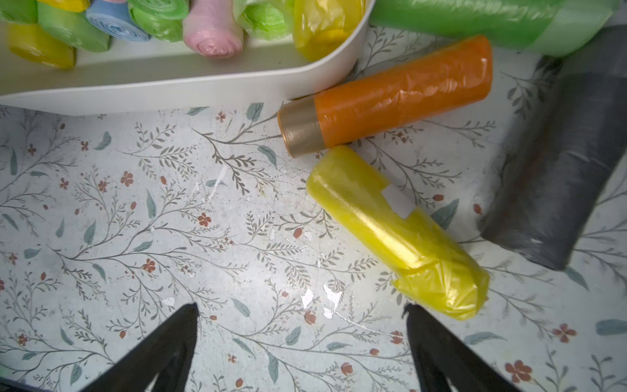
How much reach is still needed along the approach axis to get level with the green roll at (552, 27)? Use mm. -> 111
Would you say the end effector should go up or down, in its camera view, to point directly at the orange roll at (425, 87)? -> up
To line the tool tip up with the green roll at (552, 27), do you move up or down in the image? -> up
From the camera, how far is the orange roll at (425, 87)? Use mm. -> 149
